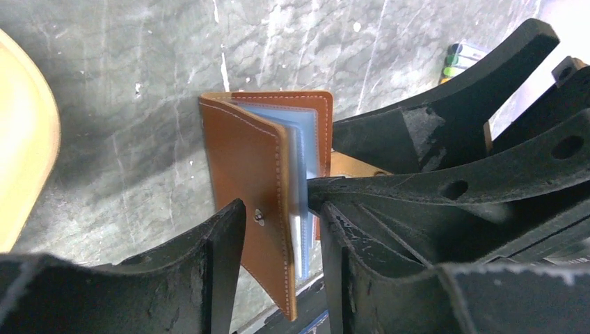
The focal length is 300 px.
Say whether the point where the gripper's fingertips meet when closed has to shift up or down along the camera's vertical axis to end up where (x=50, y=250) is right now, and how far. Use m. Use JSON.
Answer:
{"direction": "down", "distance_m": 0.023}

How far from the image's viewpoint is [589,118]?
0.271 ft

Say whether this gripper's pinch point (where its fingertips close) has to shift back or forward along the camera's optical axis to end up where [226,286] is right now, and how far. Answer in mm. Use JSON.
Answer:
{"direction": "back", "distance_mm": 52}

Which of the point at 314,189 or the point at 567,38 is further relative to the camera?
the point at 567,38

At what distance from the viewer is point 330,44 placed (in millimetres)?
219

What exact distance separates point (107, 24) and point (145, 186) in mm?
81

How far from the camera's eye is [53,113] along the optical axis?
0.311 feet

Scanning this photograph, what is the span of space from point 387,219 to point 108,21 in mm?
152

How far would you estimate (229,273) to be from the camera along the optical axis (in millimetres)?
100

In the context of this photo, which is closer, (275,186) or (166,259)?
(166,259)

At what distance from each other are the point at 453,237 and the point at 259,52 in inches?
5.77

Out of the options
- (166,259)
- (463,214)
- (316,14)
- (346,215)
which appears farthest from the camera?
(316,14)

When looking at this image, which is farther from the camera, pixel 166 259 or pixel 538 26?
pixel 538 26

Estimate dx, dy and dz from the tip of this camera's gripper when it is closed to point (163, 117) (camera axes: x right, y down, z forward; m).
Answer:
(-0.064, -0.045, 0.011)

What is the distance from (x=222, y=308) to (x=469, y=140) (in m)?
0.147

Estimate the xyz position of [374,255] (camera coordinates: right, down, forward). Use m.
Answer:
(0.022, 0.023, 0.080)

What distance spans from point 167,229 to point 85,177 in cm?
5.5

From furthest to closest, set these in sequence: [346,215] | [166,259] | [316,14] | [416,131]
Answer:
[316,14], [416,131], [346,215], [166,259]

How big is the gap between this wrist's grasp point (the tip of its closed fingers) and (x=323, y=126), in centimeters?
4.4

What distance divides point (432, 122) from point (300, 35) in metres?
0.103

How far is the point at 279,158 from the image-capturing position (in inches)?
4.72

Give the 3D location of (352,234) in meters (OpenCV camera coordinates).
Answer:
(0.019, 0.021, 0.098)

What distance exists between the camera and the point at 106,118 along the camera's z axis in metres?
0.143

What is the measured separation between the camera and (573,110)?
0.106 m

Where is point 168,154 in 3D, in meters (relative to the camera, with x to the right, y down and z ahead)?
(-0.071, -0.008, 0.168)

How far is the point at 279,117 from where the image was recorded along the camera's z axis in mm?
143

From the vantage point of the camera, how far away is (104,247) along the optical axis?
0.162 meters
